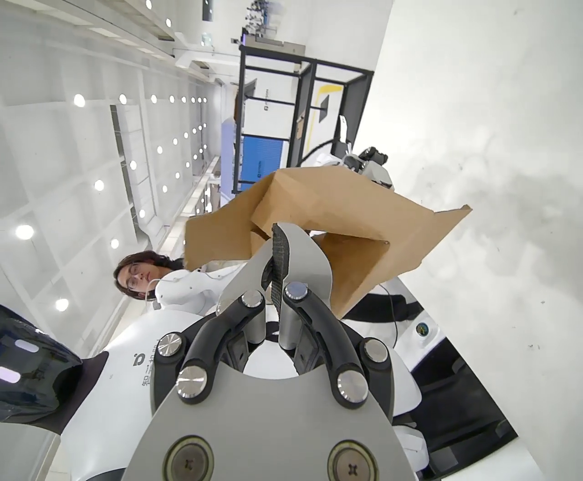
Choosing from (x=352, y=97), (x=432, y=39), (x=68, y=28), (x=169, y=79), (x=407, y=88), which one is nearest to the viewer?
(x=432, y=39)

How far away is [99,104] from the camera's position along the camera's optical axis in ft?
11.568

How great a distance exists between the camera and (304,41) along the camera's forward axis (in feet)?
11.596

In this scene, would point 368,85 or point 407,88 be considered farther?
point 368,85

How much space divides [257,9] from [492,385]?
5614mm

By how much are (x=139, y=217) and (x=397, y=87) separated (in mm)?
5404

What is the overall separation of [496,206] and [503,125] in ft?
0.363

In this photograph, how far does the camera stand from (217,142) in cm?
627.7

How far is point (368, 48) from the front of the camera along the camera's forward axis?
65.63 inches

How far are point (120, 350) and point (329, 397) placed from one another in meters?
0.467

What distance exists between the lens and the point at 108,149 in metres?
3.774

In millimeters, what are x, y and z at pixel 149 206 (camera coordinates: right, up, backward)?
(-3032, 650, -5017)

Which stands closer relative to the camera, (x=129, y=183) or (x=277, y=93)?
(x=277, y=93)

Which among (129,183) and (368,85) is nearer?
(368,85)

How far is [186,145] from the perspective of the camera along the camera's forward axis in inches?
230.69

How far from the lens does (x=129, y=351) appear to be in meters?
0.372

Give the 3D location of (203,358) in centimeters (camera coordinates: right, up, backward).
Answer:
(-2.3, -3.7, -6.5)

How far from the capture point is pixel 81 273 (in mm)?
3280

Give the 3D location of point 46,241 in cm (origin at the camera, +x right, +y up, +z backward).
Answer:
(-308.0, -9.0, -273.0)

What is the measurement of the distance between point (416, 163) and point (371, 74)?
1026 millimetres

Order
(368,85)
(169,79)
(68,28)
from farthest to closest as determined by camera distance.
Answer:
(169,79) → (68,28) → (368,85)

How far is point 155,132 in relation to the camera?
16.186 feet

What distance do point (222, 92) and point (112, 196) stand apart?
148.96 inches
